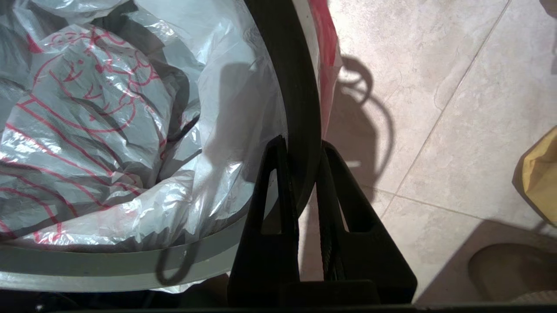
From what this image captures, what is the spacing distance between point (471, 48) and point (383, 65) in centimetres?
11.6

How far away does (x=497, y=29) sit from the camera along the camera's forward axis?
361mm

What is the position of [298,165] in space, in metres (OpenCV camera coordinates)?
(0.007, 0.003, 0.115)

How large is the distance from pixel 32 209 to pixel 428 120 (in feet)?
1.520

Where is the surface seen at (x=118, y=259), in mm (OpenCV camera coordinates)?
(-108, 68, 185)

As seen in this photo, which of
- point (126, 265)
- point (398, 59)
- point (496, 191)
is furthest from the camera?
point (496, 191)

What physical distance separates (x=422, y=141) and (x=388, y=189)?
9.6cm

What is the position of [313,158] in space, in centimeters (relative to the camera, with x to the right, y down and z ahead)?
(1.3, 0.1, 11.2)

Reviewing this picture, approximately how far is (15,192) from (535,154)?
0.617 meters

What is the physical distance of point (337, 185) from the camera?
0.346 feet

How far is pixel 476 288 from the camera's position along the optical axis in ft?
1.706

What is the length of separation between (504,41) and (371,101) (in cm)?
18.3

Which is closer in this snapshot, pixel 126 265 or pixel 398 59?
pixel 126 265

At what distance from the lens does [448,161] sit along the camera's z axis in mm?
449

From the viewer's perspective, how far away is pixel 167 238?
192mm

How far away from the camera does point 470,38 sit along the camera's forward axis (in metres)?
0.368

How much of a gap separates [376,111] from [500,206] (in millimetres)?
291

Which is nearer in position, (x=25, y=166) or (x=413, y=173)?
(x=25, y=166)

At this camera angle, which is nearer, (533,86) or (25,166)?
(25,166)

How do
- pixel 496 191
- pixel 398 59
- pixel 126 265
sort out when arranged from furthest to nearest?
pixel 496 191, pixel 398 59, pixel 126 265

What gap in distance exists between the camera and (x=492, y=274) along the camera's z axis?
1.591 ft

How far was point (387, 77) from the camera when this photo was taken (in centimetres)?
39.5

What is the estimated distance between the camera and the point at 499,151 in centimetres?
43.7
